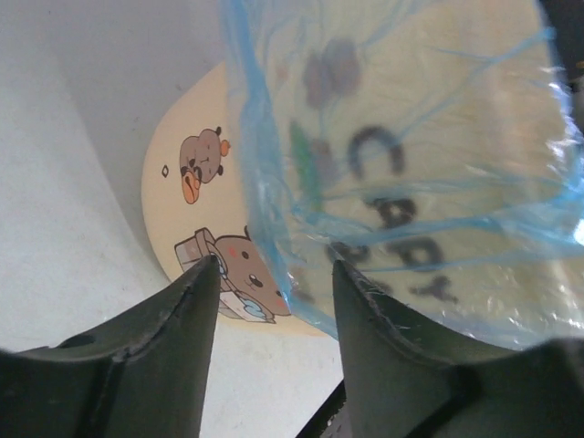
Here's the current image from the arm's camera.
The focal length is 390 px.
Compute the depth of the cartoon-printed wall seen at (191, 210) in camera coordinates. Reply in plain English.
21.8 cm from the camera.

Would you say the surface at (573, 274) or the surface at (115, 283) is farther from the camera? Reply in plain English.
The surface at (115, 283) is deeper.

What's the camera's distance to the surface at (340, 137)? Reply in plain English.
14.9 cm, roughly.

How far into the scene is the surface at (241, 124), counting from the camera? Reply in plain English.
18.0 cm or so.

What distance is the surface at (20, 106) from the camera at? Reply in plain English.
The camera is 23.0 cm from the surface at (20, 106).

How far back from the lens is the surface at (203, 307)? Reply in plain English.
11.2 cm.

What is the distance between the camera and the surface at (469, 146)? Reply in plain English.
Estimated at 12.2 cm.

